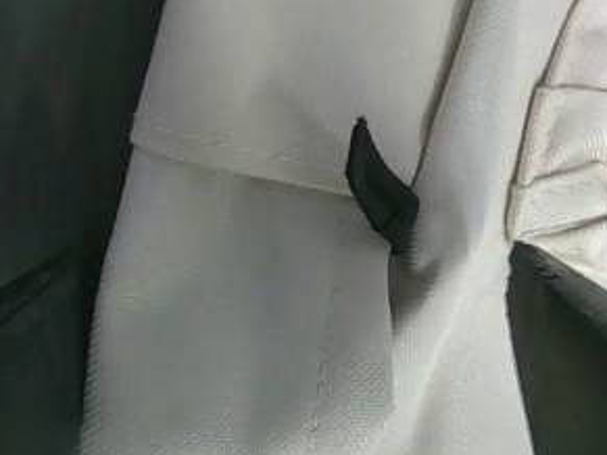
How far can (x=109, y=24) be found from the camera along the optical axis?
0.14 metres

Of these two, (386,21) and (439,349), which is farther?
(439,349)

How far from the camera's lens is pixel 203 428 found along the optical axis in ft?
0.44

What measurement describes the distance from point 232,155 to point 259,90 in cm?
1.1

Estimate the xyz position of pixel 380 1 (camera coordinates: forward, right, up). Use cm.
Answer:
(13.3, 1.3, 3.8)

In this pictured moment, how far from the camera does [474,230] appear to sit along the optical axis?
154mm

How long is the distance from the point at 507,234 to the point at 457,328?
0.93 inches

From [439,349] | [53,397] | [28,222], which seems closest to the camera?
[53,397]

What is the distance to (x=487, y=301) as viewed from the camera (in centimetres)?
17.6

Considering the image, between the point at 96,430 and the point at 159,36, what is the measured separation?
0.06 metres

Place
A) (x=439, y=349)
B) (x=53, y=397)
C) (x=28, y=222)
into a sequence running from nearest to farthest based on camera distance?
(x=53, y=397), (x=28, y=222), (x=439, y=349)

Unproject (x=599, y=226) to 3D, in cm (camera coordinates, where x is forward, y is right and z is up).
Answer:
(17.4, 6.3, 0.0)

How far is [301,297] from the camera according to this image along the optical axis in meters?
0.14

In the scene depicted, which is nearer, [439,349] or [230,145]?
[230,145]

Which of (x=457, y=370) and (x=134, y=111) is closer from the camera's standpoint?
(x=134, y=111)

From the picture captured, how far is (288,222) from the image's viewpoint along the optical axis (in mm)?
141

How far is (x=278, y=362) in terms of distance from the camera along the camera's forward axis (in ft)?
0.46

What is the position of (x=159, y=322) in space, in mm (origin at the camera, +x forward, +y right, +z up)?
(132, -23, -15)

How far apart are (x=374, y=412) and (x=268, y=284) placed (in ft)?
0.09

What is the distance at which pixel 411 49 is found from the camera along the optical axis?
0.457ft

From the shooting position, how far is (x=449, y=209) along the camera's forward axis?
0.15 meters

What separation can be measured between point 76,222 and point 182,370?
0.04m

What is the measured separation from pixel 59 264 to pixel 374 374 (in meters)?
0.06
